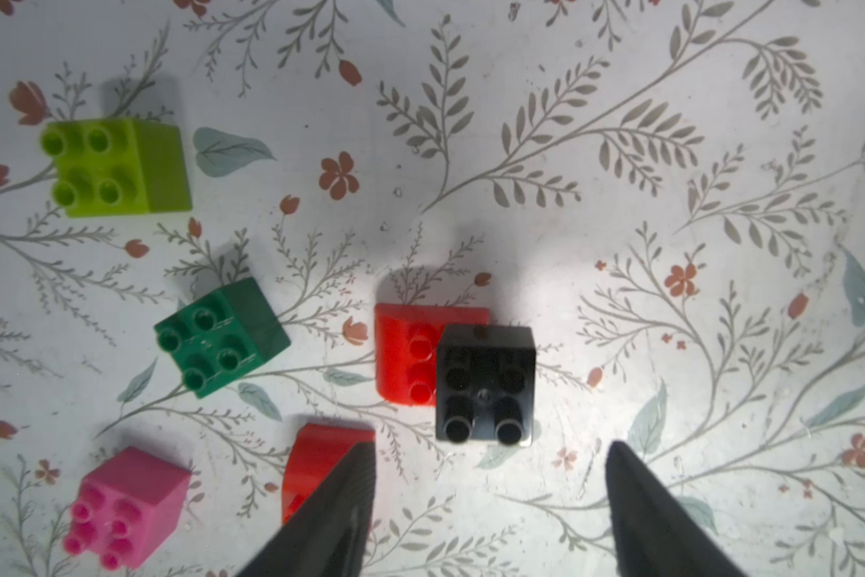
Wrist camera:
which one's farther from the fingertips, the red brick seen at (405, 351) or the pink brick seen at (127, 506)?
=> The pink brick.
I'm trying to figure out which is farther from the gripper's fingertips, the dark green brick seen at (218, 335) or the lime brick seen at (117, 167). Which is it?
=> The lime brick.
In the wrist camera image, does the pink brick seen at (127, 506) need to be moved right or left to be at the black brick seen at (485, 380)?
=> Right.
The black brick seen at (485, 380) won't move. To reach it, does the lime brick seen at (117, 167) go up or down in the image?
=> Down.
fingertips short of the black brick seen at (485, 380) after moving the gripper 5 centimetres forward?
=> Nope.
